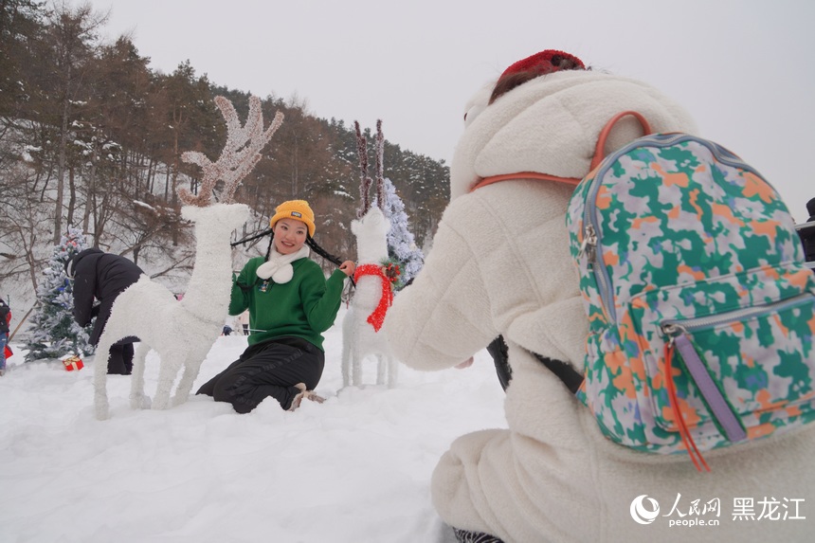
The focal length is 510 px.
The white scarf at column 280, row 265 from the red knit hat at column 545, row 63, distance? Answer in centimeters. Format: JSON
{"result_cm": 143.9}
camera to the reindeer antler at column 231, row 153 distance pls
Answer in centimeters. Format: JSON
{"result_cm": 197.1}
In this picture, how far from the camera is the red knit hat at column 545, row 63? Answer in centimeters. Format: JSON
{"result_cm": 96.3}
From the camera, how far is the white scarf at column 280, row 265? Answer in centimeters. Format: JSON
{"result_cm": 211.1}
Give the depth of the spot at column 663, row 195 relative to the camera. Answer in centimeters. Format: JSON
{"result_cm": 72.2}
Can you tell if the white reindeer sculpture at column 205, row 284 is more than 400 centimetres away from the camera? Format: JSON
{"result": false}
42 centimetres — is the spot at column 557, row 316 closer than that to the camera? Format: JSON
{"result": false}
